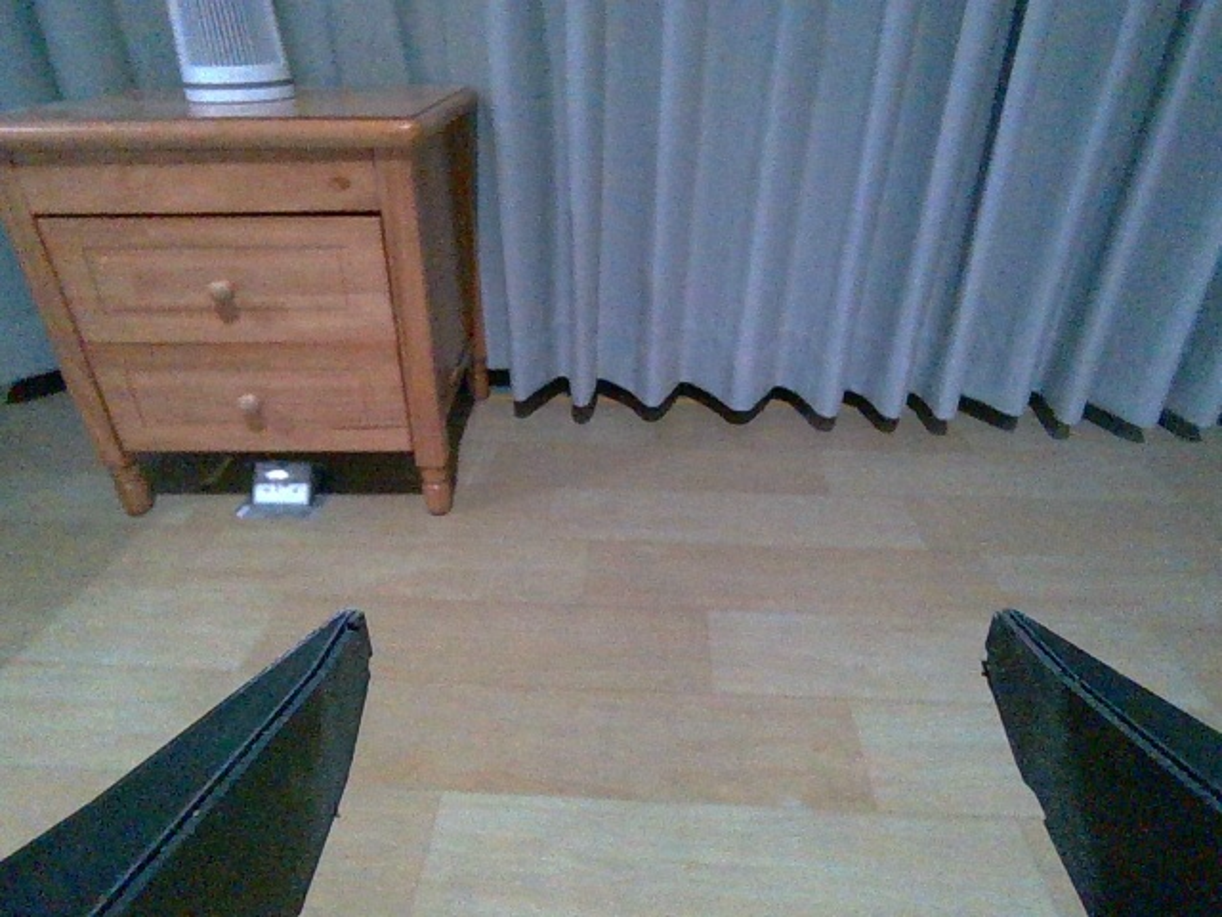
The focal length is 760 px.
The real width of the drawer at <142, 277> is roughly 14.3 cm.
The camera sees the round wooden knob at <252, 405> at a depth of 92.9 cm.
The round wooden knob at <252, 405> and the wooden leg at <134, 488> are 23.3 cm apart.
Judging from the image, the drawer at <142, 277> is about 37.2 cm long.
The camera is separated from the drawer at <142, 277> by 86.3 cm.
